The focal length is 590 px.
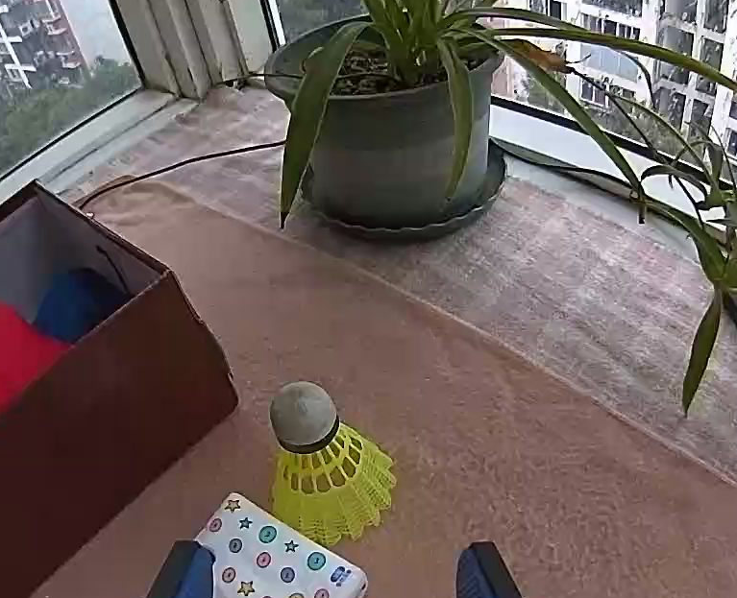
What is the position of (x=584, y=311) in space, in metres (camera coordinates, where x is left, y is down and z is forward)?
(-0.129, 0.004, 0.338)

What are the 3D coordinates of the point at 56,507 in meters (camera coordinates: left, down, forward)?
(0.150, 0.095, 0.243)

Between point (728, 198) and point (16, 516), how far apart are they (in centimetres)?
37.7

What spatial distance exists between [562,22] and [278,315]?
25.3 centimetres

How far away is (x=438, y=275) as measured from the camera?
37.4cm

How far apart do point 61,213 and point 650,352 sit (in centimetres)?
35.8

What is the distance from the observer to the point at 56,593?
246 millimetres

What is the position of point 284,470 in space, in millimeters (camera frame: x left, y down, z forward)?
(36, 73, 243)

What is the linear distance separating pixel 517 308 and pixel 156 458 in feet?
0.725

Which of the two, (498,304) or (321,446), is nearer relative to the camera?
(321,446)

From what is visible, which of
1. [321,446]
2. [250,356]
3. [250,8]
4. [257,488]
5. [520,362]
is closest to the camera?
[321,446]

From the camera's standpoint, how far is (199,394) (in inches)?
11.42

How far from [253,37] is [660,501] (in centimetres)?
57.9

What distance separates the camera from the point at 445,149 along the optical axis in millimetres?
354

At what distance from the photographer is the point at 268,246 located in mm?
414

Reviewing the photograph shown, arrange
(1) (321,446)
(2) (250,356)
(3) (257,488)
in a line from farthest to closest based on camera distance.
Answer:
(2) (250,356), (3) (257,488), (1) (321,446)

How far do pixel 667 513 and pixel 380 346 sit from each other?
179 mm

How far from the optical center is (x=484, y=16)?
1.052 ft

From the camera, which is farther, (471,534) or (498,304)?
(498,304)

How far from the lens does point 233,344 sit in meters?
0.352

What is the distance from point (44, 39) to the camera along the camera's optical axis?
51.8 cm

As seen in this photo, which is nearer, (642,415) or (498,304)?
(642,415)

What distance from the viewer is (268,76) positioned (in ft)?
1.181
